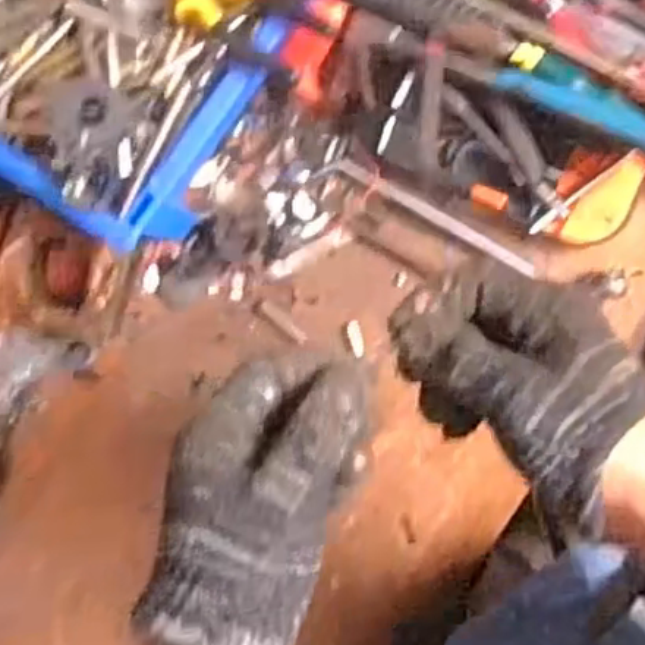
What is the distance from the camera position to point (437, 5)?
0.542m

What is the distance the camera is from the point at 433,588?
2.310ft

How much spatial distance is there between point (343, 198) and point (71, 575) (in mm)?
333

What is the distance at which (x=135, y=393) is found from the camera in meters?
0.725

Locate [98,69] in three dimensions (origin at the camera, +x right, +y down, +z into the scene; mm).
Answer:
(-144, -168, 616)

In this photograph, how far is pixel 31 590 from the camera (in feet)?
2.441

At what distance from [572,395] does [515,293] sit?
2.12 inches

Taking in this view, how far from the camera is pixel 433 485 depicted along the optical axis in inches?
27.50

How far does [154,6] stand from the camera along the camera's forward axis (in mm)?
623

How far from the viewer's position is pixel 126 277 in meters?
0.668

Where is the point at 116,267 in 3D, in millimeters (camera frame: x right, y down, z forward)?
(-135, -41, 658)

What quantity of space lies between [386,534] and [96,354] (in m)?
0.246

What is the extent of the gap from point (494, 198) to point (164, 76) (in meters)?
0.239

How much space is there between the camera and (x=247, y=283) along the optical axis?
27.55 inches

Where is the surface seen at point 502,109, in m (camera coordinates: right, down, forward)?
(0.130, -0.154, 0.641)

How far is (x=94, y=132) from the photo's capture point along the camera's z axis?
1.984 feet
